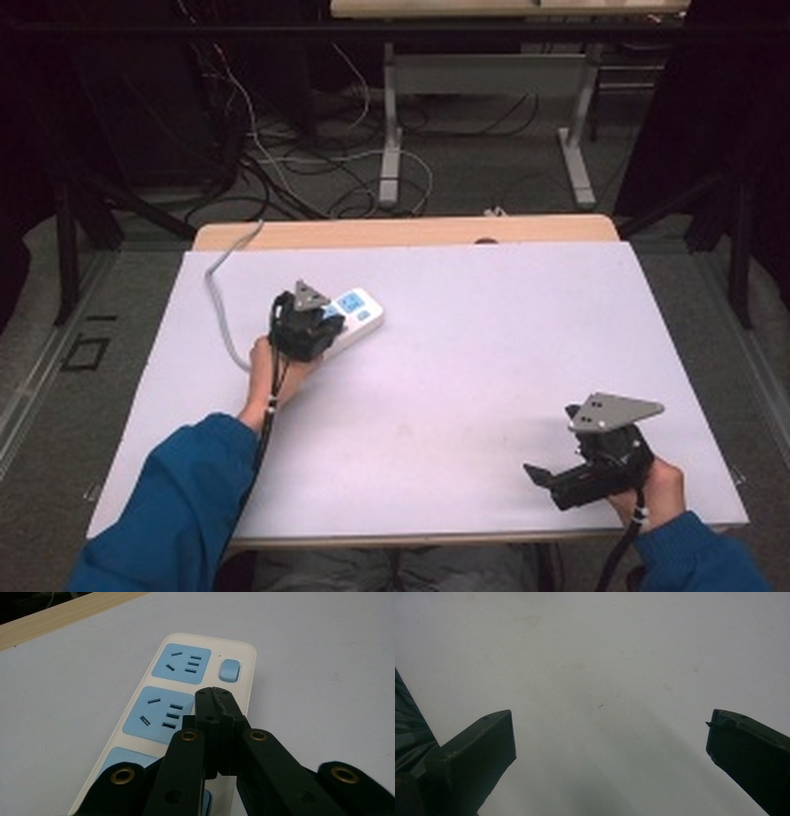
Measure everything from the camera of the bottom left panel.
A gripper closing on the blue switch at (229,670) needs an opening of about 1.1 cm.
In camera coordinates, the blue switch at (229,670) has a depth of 13.0 cm.
